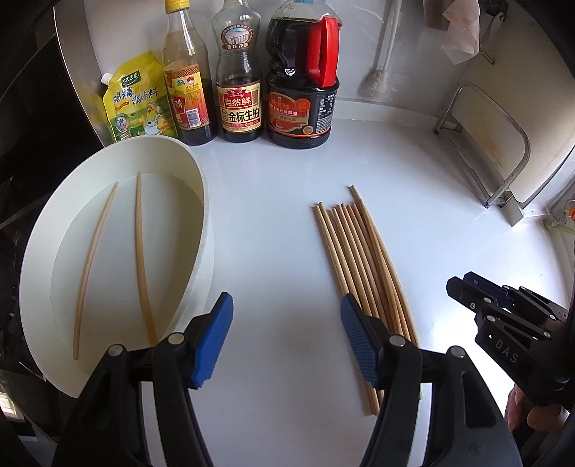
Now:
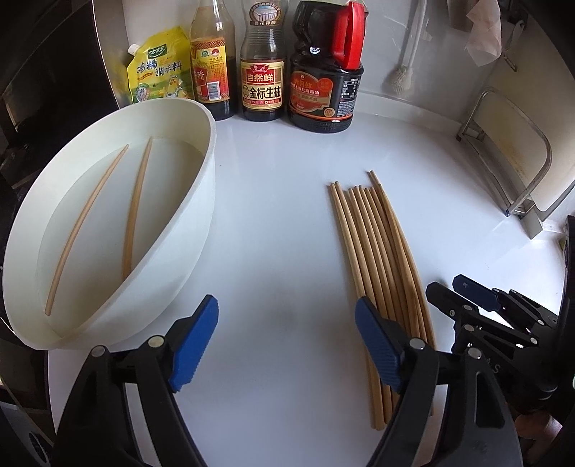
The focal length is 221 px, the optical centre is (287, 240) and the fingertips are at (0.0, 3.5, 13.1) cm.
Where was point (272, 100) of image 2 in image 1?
[251, 121]
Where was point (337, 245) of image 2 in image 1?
[325, 262]
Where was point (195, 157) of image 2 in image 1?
[185, 192]
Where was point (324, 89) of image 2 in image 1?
[301, 109]
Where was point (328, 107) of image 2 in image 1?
[307, 125]
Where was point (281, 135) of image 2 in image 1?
[263, 155]
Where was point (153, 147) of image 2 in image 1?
[143, 182]
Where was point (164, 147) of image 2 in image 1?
[154, 182]
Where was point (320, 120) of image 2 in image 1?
[299, 138]
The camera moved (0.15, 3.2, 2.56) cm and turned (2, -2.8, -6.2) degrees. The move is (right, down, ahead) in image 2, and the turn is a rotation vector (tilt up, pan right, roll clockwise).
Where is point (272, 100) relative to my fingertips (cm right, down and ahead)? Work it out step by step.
Same point in image 1: (251, 121)
Lens distortion: too large to triangulate
Estimated depth: about 26.5 cm
Right of the camera: about -2.1 cm
Down from the camera: about -19.8 cm
Offset = (right, down, depth) - fingertips = (-2.1, -19.8, 26.5) - (0.0, 3.5, 13.1) = (-2.1, -23.3, 13.4) cm
Between the fingers? no
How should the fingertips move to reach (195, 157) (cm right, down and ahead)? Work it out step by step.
Same point in image 1: (185, 192)
Lens distortion: too large to triangulate
Estimated depth: about 21.4 cm
Right of the camera: about -10.0 cm
Down from the camera: about -9.1 cm
Offset = (right, down, depth) - fingertips = (-10.0, -9.1, 21.4) - (0.0, 3.5, 13.1) = (-10.0, -12.6, 8.3) cm
Between the fingers? no
